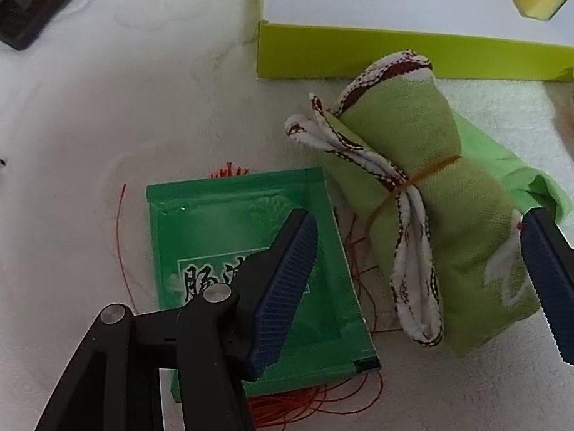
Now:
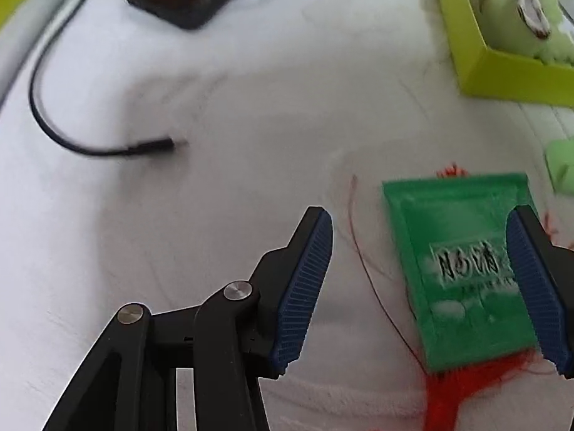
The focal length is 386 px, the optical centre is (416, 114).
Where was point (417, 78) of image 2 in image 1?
[211, 66]
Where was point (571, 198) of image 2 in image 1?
hidden
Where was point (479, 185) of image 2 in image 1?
[251, 187]
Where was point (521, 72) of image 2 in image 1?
[315, 44]
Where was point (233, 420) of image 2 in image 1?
on the gripper
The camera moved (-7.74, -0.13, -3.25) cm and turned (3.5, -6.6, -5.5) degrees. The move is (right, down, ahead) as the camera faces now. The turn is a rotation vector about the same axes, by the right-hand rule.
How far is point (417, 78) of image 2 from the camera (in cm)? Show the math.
Match in image 1: (211, 66)
Lens distortion: too large to triangulate
Depth by eye ≈ 21.2 cm
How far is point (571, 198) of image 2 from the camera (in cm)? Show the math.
Match in image 1: hidden, so can't triangulate
Depth by eye ≈ 19.3 cm
